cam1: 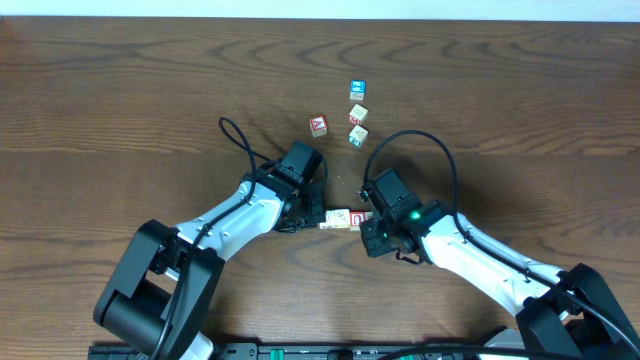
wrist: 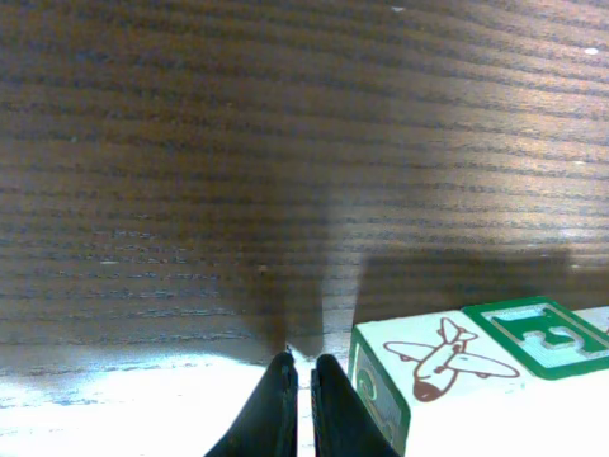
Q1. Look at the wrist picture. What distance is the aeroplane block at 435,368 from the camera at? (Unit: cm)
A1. 8.8 cm

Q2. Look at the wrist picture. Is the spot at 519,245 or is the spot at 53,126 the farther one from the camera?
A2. the spot at 519,245

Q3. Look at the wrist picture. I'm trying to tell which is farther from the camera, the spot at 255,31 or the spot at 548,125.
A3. the spot at 548,125

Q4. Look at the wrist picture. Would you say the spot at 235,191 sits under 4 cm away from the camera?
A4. no

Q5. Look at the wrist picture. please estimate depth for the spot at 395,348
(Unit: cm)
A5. 9.4 cm

